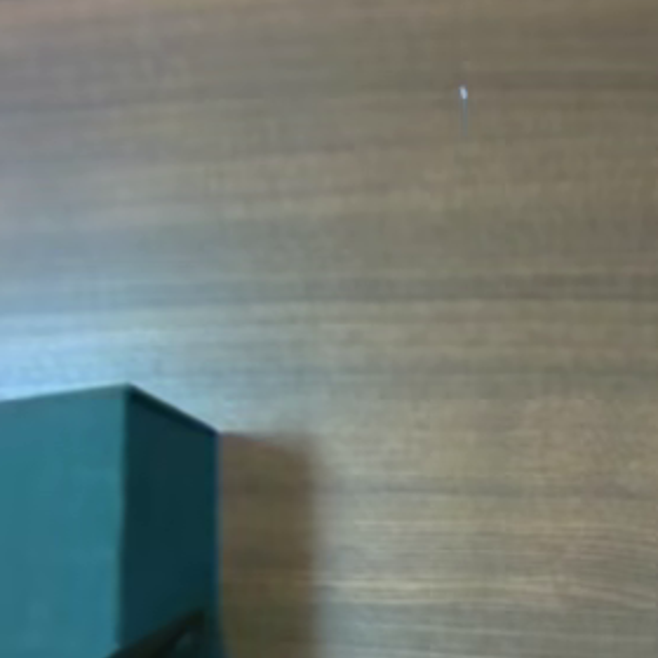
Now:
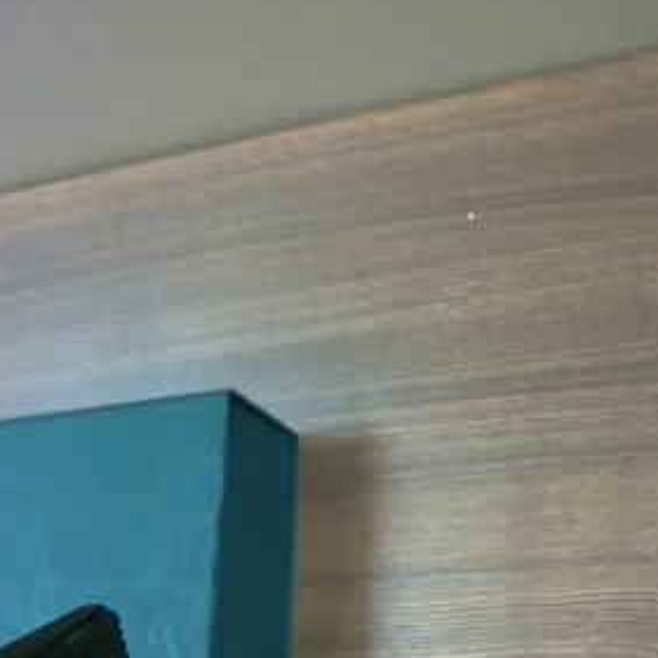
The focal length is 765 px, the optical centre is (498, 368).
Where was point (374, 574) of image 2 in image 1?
[320, 486]
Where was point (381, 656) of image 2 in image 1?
[321, 578]
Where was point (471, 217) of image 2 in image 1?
[463, 95]
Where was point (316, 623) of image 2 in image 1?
[248, 536]
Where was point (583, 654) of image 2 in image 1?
[550, 593]
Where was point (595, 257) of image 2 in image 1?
[601, 155]
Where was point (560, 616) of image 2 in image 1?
[527, 550]
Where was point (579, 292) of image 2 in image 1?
[579, 193]
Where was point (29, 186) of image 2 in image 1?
out of view
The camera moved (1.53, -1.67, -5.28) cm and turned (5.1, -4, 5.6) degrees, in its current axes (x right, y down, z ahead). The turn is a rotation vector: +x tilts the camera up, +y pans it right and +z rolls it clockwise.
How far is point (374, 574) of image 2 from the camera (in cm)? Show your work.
Same point in image 1: (320, 486)
Lens distortion: small
With the camera's turn undone = (320, 486) rotated by (-5.1, 4, -5.6) degrees = (388, 569)
Disparity in x = 388 − 374 = 14 px
Pixels from centre = 388 − 498 = -110 px
Depth = (focal length × move right − pixels from centre × move ahead) ÷ disparity = (765 × 1.53 − (-110) × (-5.28)) ÷ 14 = (1170.45 − 580.8) ÷ 14 = 589.65 ÷ 14 = 42.1 cm
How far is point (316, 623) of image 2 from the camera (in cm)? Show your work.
Same point in image 1: (248, 536)
Lens distortion: small
With the camera's turn undone = (248, 536) rotated by (-5.1, 4, -5.6) degrees = (321, 626)
Disparity in x = 321 − 316 = 5 px, too small to triangulate
Depth by eye ≈ 42.3 cm
